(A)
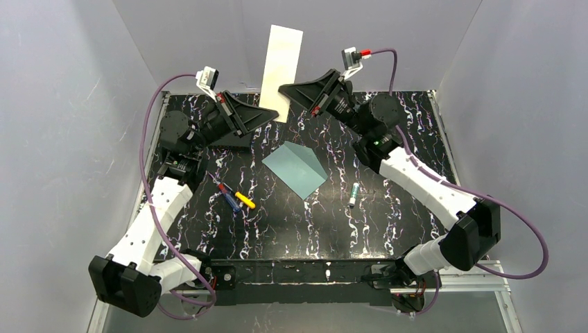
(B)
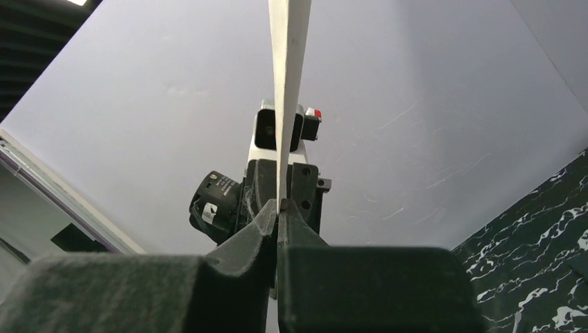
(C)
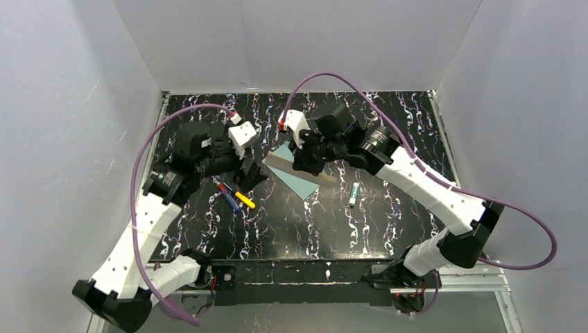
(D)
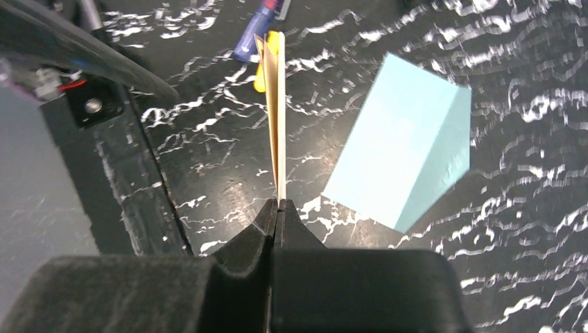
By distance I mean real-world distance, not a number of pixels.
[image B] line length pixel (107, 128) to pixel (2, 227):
2906 mm
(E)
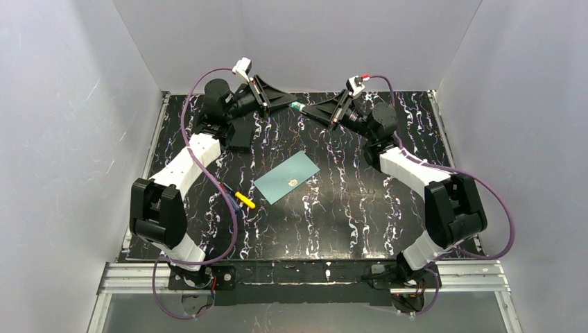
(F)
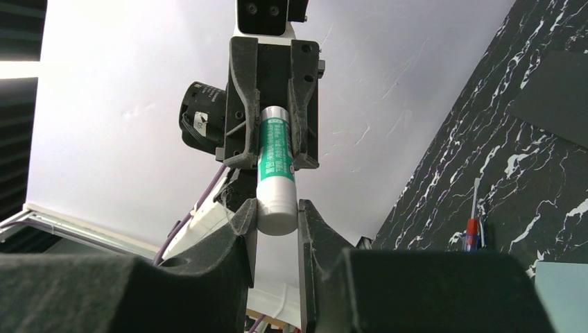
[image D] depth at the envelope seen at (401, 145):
417 mm
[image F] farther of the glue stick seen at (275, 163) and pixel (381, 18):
pixel (381, 18)
